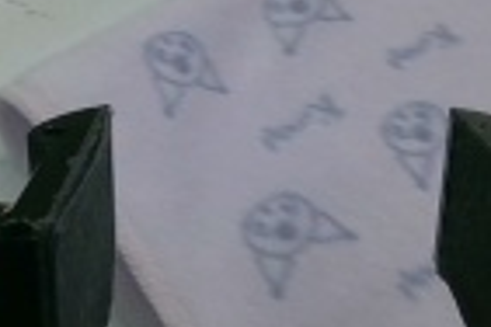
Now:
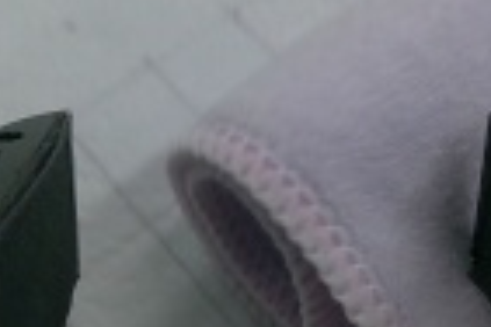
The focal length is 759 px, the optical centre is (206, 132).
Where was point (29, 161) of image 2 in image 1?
on the gripper
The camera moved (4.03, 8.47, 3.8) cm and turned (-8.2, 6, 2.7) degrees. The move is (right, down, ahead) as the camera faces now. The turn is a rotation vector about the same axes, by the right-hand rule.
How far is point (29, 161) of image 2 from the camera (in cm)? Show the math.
Same point in image 1: it moves with the camera, so can't triangulate
Estimated depth ≈ 8.3 cm
